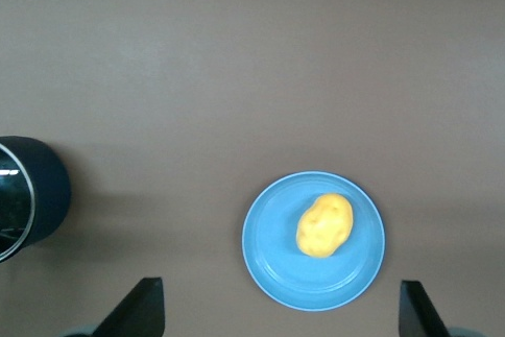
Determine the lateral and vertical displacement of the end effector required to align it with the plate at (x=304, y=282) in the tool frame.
right 0.003 m, down 0.190 m

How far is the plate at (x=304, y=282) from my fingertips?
about 0.444 m

